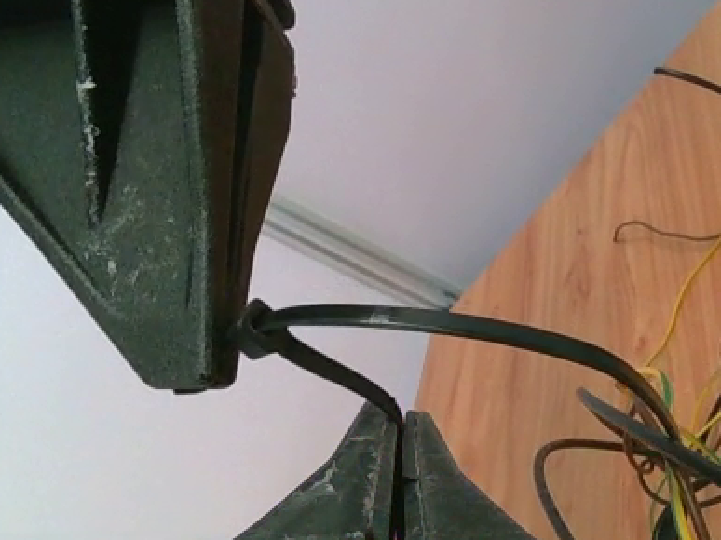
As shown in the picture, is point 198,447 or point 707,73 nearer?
point 707,73

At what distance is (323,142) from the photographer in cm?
77.8

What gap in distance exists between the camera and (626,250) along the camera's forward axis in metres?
0.464

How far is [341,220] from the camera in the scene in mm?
840

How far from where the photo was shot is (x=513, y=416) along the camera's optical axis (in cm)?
50.6

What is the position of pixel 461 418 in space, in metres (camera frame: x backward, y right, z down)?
(-0.601, 0.085, 0.124)

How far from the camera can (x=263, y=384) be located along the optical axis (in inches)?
28.12

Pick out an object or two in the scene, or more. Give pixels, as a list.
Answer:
- wires (669, 518)
- zip tie (539, 336)

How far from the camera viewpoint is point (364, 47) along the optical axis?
2.279 feet

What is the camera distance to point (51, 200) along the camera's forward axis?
137mm

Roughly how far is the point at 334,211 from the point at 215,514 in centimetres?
36.5

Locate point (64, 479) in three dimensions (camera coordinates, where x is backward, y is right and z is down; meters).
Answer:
(-0.584, -0.238, 0.169)

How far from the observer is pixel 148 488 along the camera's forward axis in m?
0.605

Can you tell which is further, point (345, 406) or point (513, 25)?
point (345, 406)

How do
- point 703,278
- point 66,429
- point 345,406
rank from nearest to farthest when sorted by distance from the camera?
1. point 703,278
2. point 66,429
3. point 345,406

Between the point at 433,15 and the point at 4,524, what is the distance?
544 mm

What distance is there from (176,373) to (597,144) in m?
0.551

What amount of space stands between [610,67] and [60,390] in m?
0.553
